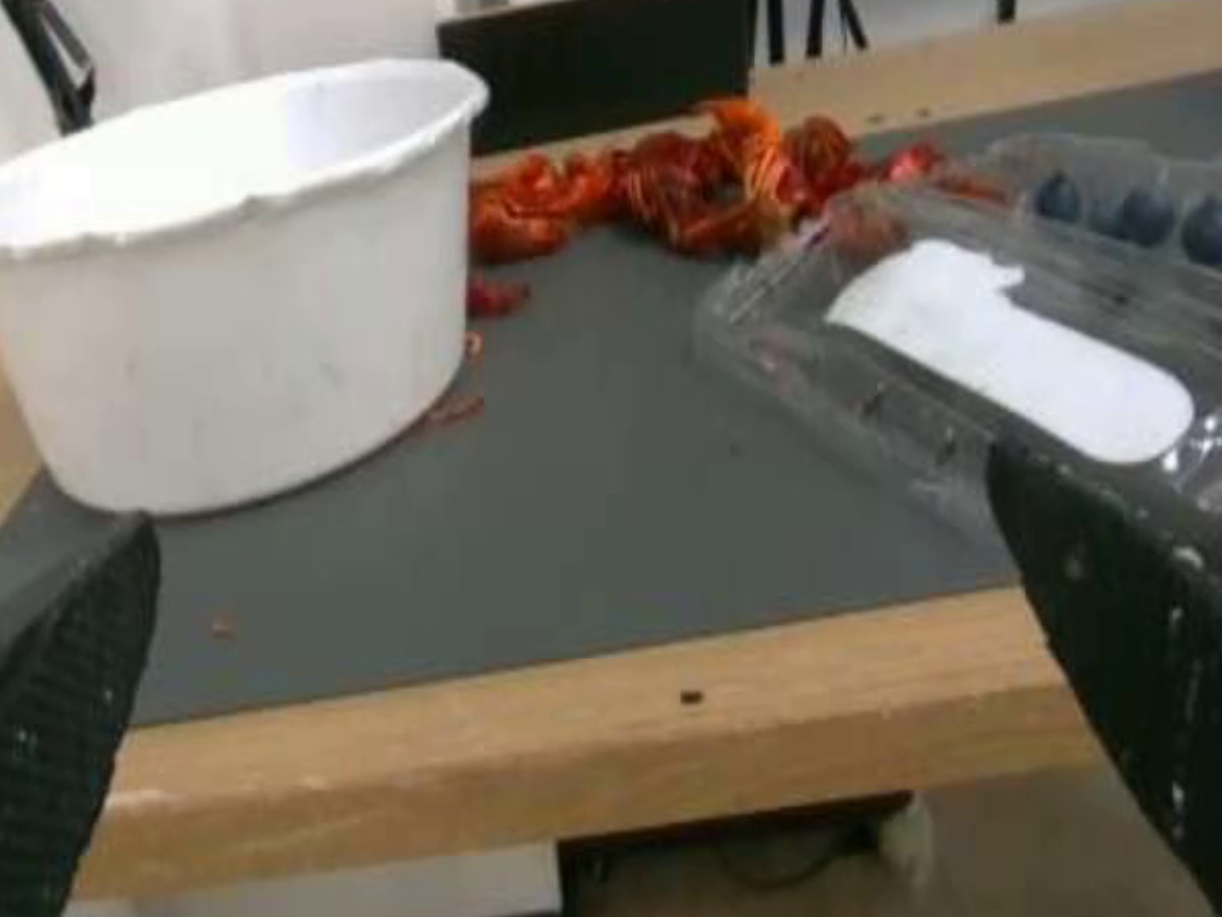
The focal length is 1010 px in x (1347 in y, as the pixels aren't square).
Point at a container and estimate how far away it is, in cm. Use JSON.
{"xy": [214, 282], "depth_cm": 33.3}
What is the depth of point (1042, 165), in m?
0.470
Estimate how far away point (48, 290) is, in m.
0.335
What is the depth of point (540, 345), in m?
0.448
